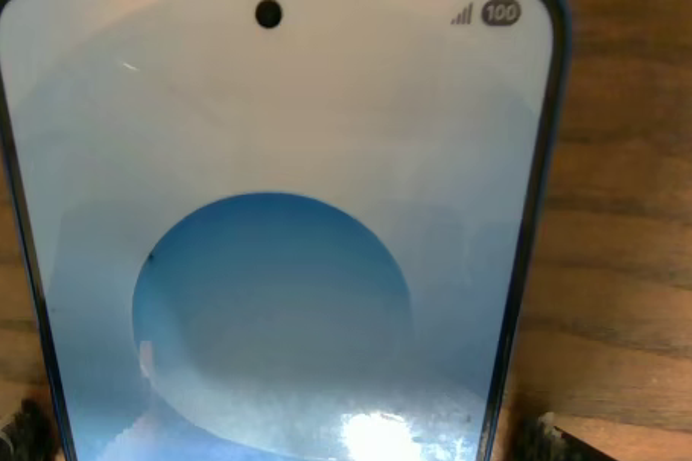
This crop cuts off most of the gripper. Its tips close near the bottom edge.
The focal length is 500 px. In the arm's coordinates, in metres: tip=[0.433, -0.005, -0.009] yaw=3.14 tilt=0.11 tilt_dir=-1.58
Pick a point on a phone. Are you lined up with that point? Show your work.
Phone: at (272, 228)
Where the gripper would land: (279, 449)
Error right in the picture ~ -0.001 m
Error up in the picture ~ 0.046 m
Picture right, in the arm's axes = (cos(yaw), sin(yaw)) = (cos(3.14), sin(3.14)) = (-1.000, 0.002)
Picture up, in the arm's axes = (-sin(yaw), cos(yaw)) = (-0.002, -1.000)
Move = error right * picture right + error up * picture up = -0.001 * (-1.000, 0.002) + 0.046 * (-0.002, -1.000) = (0.001, -0.046) m
New position = tip + move = (0.433, -0.005) + (0.001, -0.046) = (0.434, -0.051) m
Distance to move = sqrt(0.001**2 + (-0.046)**2) = 0.046 m
Lined up (within 0.02 m)? 0.046 >= 0.02, so no
